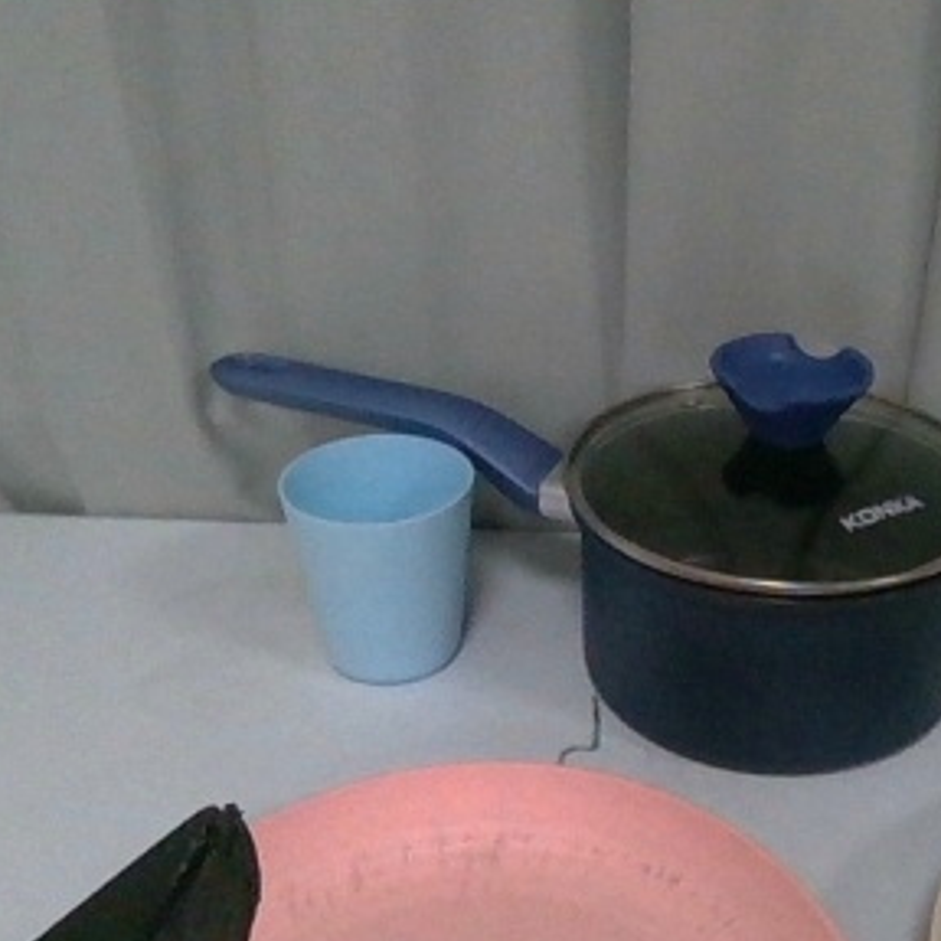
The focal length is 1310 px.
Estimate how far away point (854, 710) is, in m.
0.486
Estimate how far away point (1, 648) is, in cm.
56.2
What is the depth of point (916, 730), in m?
0.513
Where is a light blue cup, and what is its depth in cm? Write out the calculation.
Position in the image: (347, 491)
Opposite edges: (375, 436), (375, 681)
Size in pixels = 681 − 436 = 245 px
Actual size ≈ 10.3 cm
Distance from the camera = focal length × actual size ÷ size in pixels = 1310 × 10.3 ÷ 245 = 55.1 cm
